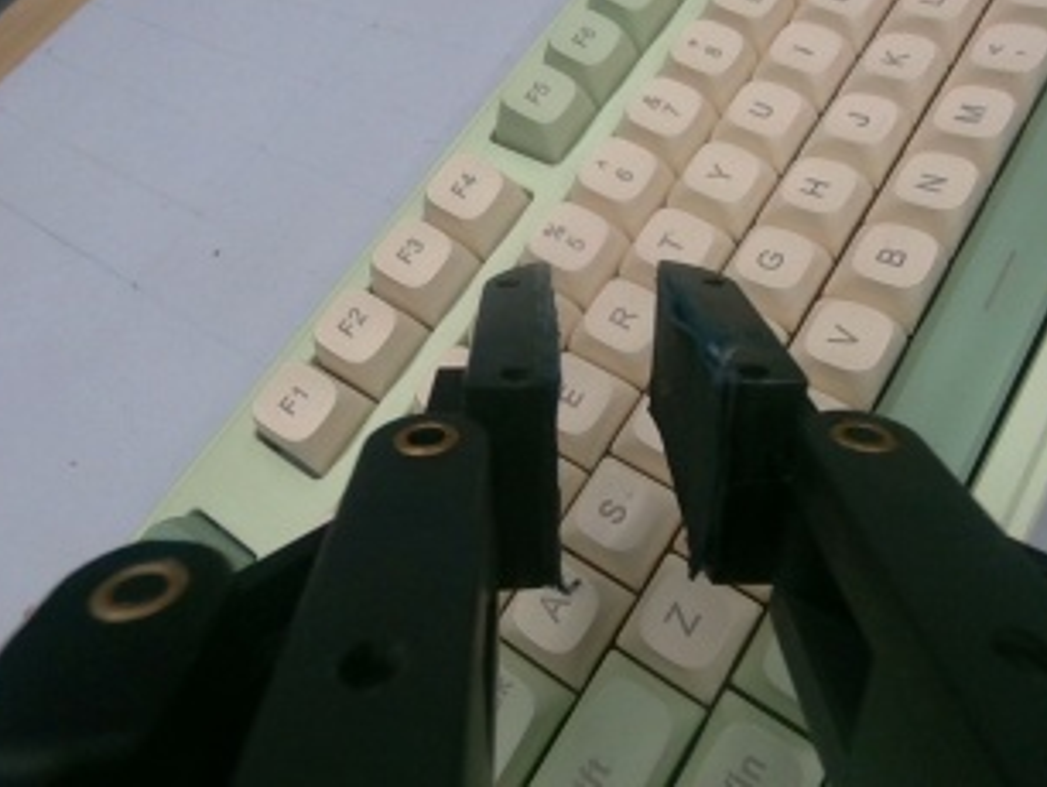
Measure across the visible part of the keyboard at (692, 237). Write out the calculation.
Actual size: about 13.4 cm
Edges: (499, 89), (1039, 505)
Size in the image = sqrt((1039 - 499)^2 + (505 - 89)^2) = 682 px
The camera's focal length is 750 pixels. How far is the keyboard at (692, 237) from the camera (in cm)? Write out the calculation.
Distance = focal length * actual size / size in the image = 750 * 13.4 / 682 = 14.7 cm
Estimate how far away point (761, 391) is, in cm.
8.1
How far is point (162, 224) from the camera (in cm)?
23.8
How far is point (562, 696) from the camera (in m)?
0.12
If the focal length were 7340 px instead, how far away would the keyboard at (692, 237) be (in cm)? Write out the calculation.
Distance = focal length * actual size / size in the image = 7340 * 13.4 / 682 = 144.2 cm
